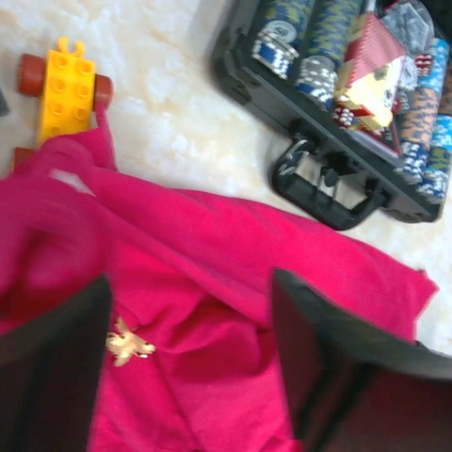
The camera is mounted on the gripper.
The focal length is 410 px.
Prompt: Sharing only one half of the picture, right or left, which half would mostly show the brooch?
Response: left

Prompt: With pixel x growing to the right, is the brooch's x-coordinate larger or smaller than the gripper's in the camera image?
Response: smaller

